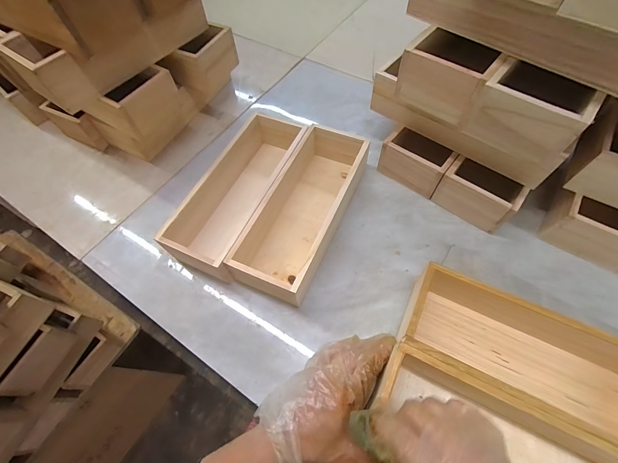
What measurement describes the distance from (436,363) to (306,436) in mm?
142

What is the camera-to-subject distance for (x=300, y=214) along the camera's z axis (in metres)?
0.47

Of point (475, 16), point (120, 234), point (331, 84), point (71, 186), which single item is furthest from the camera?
point (331, 84)

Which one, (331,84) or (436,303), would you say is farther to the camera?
(331,84)

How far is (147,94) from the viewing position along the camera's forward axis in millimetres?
438

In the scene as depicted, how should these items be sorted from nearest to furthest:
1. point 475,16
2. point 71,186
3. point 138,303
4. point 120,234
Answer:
point 475,16 < point 138,303 < point 120,234 < point 71,186

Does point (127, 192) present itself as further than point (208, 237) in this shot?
Yes

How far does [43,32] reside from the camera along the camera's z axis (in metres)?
0.38

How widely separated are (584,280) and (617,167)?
0.16 m

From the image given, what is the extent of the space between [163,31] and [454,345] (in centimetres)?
61.6

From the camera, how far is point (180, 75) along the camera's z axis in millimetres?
500

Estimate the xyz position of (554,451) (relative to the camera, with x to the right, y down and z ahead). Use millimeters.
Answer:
(249, 223, 295)

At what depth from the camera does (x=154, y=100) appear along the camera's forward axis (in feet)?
1.48

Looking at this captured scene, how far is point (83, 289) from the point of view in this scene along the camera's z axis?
693mm

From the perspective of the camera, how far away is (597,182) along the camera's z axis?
36.2cm

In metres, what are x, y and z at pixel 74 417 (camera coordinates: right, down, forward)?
(-0.496, 0.392, 0.617)

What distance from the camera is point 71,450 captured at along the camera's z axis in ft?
2.17

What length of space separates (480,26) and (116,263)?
57.6cm

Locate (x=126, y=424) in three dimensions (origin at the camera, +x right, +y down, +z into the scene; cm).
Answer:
(-52.3, 55.3, 83.5)

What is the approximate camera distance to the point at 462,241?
1.396ft

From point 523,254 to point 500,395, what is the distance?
233 mm

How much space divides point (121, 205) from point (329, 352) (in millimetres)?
418

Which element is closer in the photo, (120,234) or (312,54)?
(120,234)
